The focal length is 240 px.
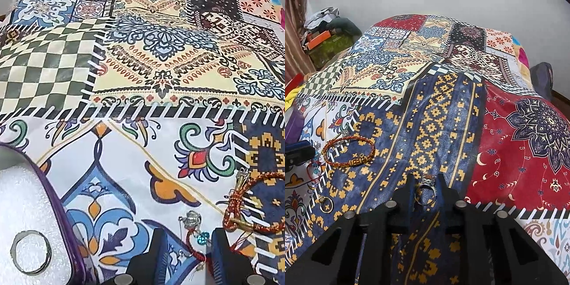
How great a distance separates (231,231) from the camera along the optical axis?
0.411 ft

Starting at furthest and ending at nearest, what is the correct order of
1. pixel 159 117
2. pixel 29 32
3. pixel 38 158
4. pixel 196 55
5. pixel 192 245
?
pixel 29 32 → pixel 196 55 → pixel 159 117 → pixel 38 158 → pixel 192 245

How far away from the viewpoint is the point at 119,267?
0.354 ft

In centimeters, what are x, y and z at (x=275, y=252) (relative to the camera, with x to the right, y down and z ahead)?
(7.9, 6.6, 11.5)

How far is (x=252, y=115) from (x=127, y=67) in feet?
0.355

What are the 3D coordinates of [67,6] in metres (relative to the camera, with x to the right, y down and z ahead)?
(-0.171, -0.288, 0.426)

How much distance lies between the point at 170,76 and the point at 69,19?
352 millimetres

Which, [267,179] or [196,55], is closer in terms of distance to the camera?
[267,179]

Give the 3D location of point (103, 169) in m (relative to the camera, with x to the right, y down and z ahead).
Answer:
(-0.024, 0.016, 0.146)

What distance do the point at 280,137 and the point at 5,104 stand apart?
228mm

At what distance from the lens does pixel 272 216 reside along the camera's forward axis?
13.0 centimetres

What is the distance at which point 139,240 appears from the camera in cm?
12.0

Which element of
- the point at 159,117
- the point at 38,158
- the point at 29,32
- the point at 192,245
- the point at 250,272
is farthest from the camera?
the point at 29,32

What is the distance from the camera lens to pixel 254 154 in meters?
0.159

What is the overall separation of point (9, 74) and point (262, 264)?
0.238 metres

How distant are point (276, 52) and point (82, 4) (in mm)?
429

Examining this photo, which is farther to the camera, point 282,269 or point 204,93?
point 204,93

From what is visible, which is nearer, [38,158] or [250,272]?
[250,272]

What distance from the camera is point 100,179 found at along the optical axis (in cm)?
14.2

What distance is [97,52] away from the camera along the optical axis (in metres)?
0.196

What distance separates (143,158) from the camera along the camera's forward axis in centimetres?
15.3

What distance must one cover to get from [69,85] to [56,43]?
5.0 centimetres

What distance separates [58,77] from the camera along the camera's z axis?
7.32 inches
